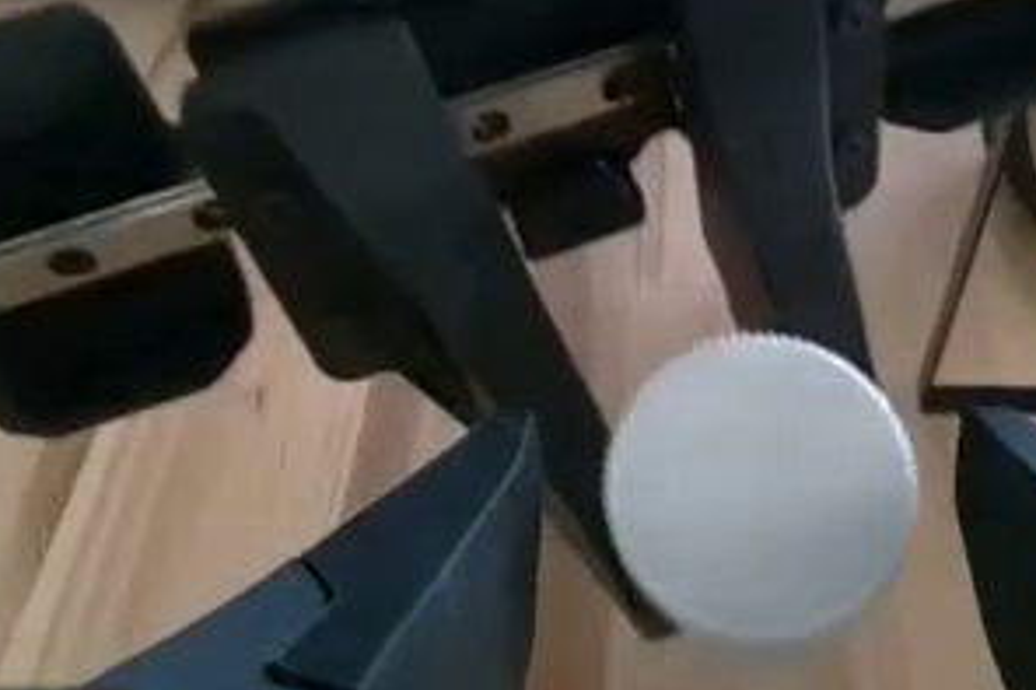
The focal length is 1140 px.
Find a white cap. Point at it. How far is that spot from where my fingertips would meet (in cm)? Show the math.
Where the fingertips would meet: at (771, 456), depth: about 10.9 cm
White cap: at (757, 464), depth: about 9.4 cm
Forward = object depth - fingertip depth = 9.4 - 10.9 = -1.5 cm
Right of the fingertips: about -0.3 cm
Down from the fingertips: about -0.2 cm
Total distance = sqrt(forward^2 + right^2 + down^2) = sqrt((-1.5)^2 + (-0.3)^2 + (-0.2)^2) = 1.5 cm
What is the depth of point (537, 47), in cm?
15.4
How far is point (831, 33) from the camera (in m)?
0.15
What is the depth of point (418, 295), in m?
0.13
